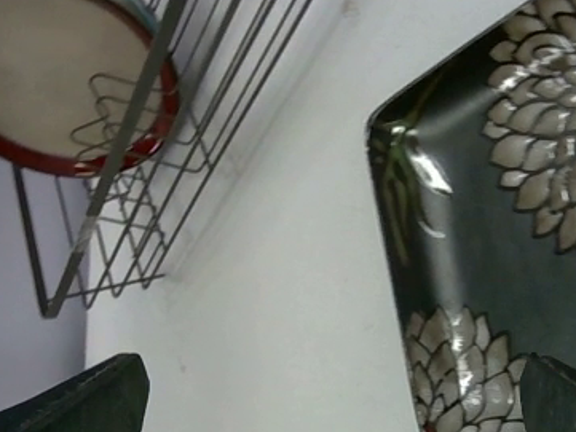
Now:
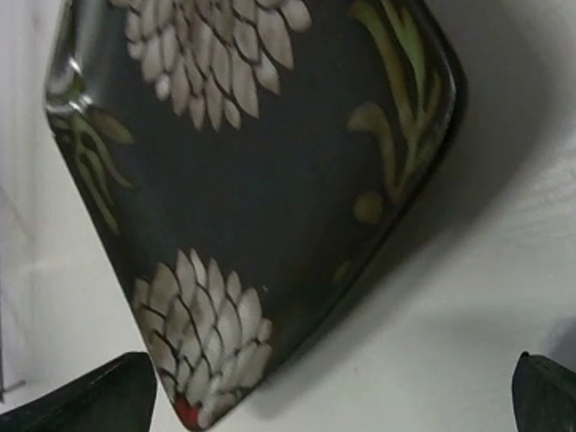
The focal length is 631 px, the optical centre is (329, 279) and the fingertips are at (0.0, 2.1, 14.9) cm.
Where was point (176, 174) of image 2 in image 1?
[490, 250]
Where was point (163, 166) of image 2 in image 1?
[477, 235]
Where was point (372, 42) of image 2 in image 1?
out of view
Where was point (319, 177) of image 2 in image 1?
out of view
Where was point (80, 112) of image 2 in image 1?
[399, 139]
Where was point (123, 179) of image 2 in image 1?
[427, 223]
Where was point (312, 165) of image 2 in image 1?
out of view
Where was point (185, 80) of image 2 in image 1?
[545, 190]
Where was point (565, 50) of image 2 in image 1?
out of view
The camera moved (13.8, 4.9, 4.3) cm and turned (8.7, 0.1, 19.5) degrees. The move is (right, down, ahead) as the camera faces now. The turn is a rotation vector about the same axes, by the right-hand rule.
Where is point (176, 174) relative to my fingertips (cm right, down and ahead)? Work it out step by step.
Same point in image 1: (490, 250)
Lens distortion: small
Without the rotation = (490, 250) rotated by (-8.7, -0.1, -19.5) degrees = (486, 292)
Shift in x = 486 - 176 = 310 px
Pixels from centre = 486 - 329 = 157 px
Depth = (focal length × move right - pixels from centre × move ahead) / shift = (631 × 13.8 - 157 × 4.3) / 310 = (8707.8 - 675.1) / 310 = 8032.7 / 310 = 25.9 cm
Right of the camera = (x - centre x) × depth / focal length = (176 - 329) × 25.9 / 631 = -6.3 cm
Down from the camera = (y - centre y) × depth / focal length = (174 - 279) × 25.9 / 631 = -4.3 cm
Offset = (right, down, depth) - fingertips = (-6.3, -4.3, 25.9) - (0.0, 2.1, 14.9) = (-6.3, -6.4, 11.0) cm
Would the fingertips close on that exact spot? no
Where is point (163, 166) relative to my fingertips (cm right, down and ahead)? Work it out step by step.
Same point in image 1: (477, 235)
Lens distortion: small
Without the rotation = (477, 235) rotated by (-8.7, -0.1, -19.5) degrees = (468, 283)
Shift in x = 468 - 163 = 305 px
Pixels from centre = 468 - 329 = 139 px
Depth = (focal length × move right - pixels from centre × move ahead) / shift = (631 × 13.8 - 139 × 4.3) / 305 = (8707.8 - 597.7) / 305 = 8110.1 / 305 = 26.6 cm
Right of the camera = (x - centre x) × depth / focal length = (163 - 329) × 26.6 / 631 = -7.0 cm
Down from the camera = (y - centre y) × depth / focal length = (166 - 279) × 26.6 / 631 = -4.8 cm
Offset = (right, down, depth) - fingertips = (-7.0, -4.8, 26.6) - (0.0, 2.1, 14.9) = (-7.0, -6.9, 11.7) cm
Would the fingertips close on that exact spot? no
